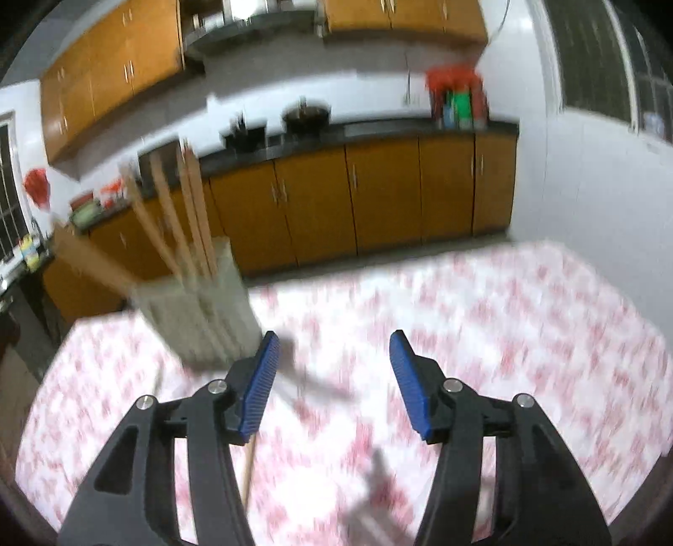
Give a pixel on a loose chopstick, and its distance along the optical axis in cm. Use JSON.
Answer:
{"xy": [248, 466], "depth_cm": 19.2}

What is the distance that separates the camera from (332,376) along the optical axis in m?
0.281

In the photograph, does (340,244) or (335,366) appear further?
(340,244)

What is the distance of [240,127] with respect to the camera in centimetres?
122.7

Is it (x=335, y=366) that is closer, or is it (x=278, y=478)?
(x=278, y=478)

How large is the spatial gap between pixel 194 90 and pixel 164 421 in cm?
215.0

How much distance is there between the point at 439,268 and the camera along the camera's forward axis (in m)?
0.423

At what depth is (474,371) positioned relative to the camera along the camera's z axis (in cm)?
24.7

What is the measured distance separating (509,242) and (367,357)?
1.773 meters

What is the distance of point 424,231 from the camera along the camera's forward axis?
1.554 m

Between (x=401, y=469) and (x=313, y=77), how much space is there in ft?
6.604

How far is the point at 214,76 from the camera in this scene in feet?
4.321

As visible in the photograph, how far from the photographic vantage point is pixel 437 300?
36.0 cm

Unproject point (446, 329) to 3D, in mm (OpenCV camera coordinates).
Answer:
(146, 72, 312)

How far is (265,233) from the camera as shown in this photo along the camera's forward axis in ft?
4.769

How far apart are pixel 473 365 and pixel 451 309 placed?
0.101 m

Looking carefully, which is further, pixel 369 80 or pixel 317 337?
pixel 369 80

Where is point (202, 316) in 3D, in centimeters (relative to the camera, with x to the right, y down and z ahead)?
(-14.1, 4.5, 24.7)
